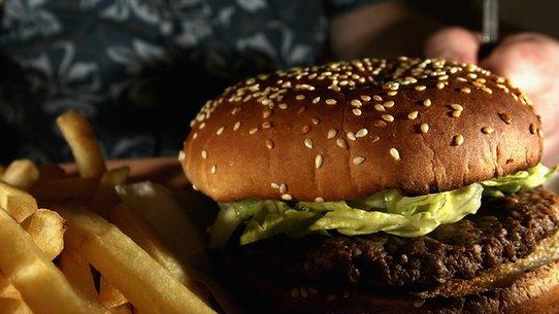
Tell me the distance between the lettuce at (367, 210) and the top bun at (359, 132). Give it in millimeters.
28 mm

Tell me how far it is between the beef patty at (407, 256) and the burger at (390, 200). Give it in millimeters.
18 mm

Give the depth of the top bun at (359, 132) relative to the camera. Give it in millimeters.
250 mm

